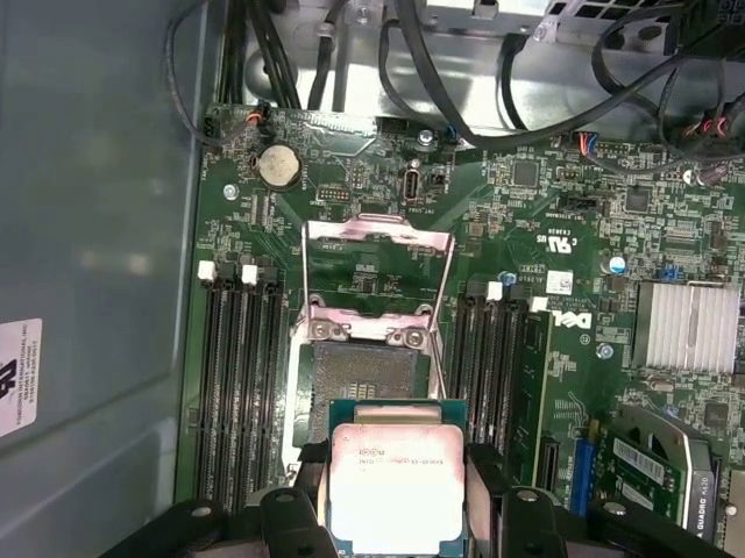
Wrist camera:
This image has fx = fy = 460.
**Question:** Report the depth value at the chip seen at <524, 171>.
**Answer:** 23.3 centimeters

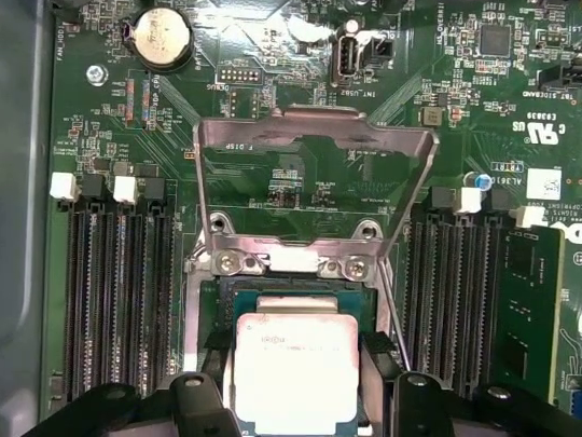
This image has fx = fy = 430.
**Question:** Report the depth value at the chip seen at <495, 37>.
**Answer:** 16.0 centimeters

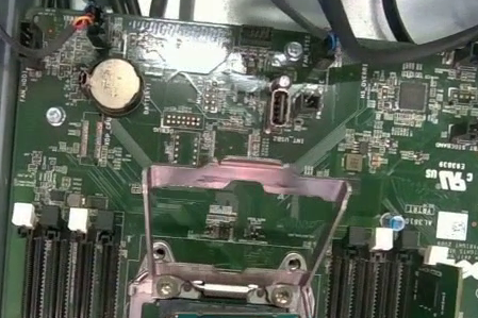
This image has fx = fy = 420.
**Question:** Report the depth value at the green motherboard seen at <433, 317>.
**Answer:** 15.7 centimeters

